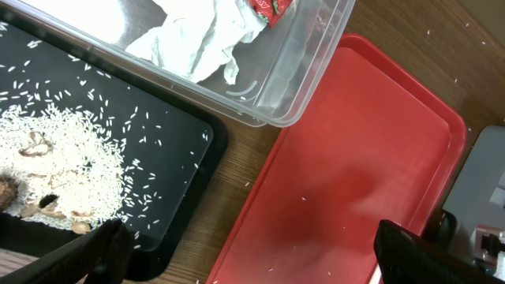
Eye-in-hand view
Q: Would you need to slide right to line up with the black tray at (32, 239)? (yes/no)
A: No
Q: What distance along the pointing axis separates the jaws from the black tray at (32, 239)?
A: 0.112 metres from the fingertips.
Q: Homework: in the wrist camera image, how far above or below the gripper axis is the black tray at (32, 239)?
A: Shift 0.124 metres down to line up.
